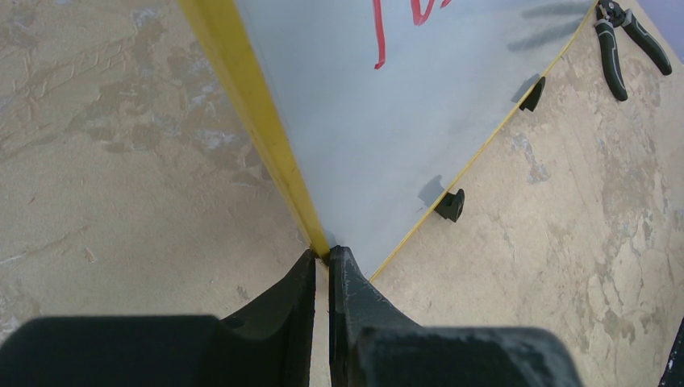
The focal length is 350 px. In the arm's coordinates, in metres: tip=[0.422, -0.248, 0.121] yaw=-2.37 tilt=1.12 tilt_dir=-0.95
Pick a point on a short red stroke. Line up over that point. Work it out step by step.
Short red stroke: at (421, 16)
Going straight down, the gripper lands at: (288, 265)
Gap right in the picture ≈ 0.003 m
Gap up in the picture ≈ 0.057 m
Picture right, in the arm's axes = (cos(yaw), sin(yaw)) = (cos(-2.37), sin(-2.37)) = (-0.717, -0.697)
Picture up, in the arm's axes = (-sin(yaw), cos(yaw)) = (0.697, -0.717)
Move = gap right × picture right + gap up × picture up = 0.003 × (-0.717, -0.697) + 0.057 × (0.697, -0.717) = (0.038, -0.043) m
Target = tip + move = (0.422, -0.248) + (0.038, -0.043) = (0.460, -0.291) m
Distance to move = √(0.038² + (-0.043)²) = 0.057 m
Already lined up (within 0.02 m)? 0.057 ≥ 0.02, so no
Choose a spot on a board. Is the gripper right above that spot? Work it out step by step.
Board: at (376, 85)
Going straight down, the gripper lands at: (288, 265)
Gap right in the picture ≈ -0.006 m (as if seen from straight overhead; perspective puts the point's pixel right of the landing spot)
Gap up in the picture ≈ 0.040 m
Picture right, in the arm's axes = (cos(yaw), sin(yaw)) = (cos(-2.37), sin(-2.37)) = (-0.717, -0.697)
Picture up, in the arm's axes = (-sin(yaw), cos(yaw)) = (0.697, -0.717)
Move = gap right × picture right + gap up × picture up = -0.006 × (-0.717, -0.697) + 0.040 × (0.697, -0.717) = (0.032, -0.024) m
Target = tip + move = (0.422, -0.248) + (0.032, -0.024) = (0.454, -0.272) m
Distance to move = √(0.032² + (-0.024)²) = 0.040 m
Lined up (within 0.02 m)? 0.040 ≥ 0.02, so no
